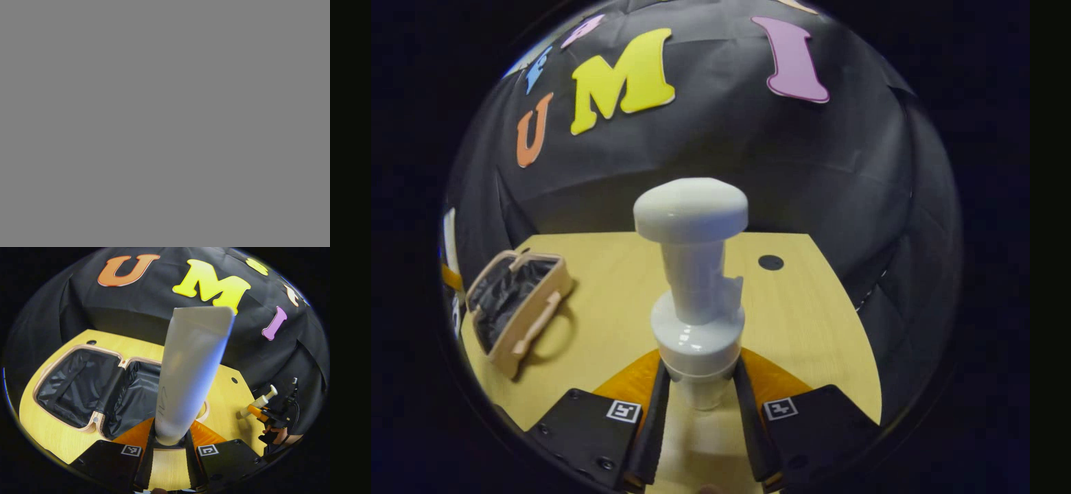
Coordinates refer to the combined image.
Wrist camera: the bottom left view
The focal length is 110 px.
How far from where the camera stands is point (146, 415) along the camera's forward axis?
264 millimetres

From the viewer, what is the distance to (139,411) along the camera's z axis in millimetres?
266

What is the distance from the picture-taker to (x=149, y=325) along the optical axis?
1.605ft

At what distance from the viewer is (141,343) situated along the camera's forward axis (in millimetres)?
547

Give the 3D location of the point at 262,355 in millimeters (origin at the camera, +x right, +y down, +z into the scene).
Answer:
(676, -129, 526)

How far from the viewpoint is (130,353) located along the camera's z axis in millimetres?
462

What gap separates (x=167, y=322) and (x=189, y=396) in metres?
0.49

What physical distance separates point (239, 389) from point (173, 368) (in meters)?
0.62

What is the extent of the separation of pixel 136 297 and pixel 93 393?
474mm

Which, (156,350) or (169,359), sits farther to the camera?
(156,350)

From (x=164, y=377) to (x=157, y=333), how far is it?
0.50 meters

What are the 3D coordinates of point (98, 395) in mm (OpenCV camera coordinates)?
(-156, 65, 216)

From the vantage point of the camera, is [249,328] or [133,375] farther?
[249,328]

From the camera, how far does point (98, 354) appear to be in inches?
12.19

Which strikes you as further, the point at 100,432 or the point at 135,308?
the point at 135,308

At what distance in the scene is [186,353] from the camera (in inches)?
2.13

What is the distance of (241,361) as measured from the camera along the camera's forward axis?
59.3 cm
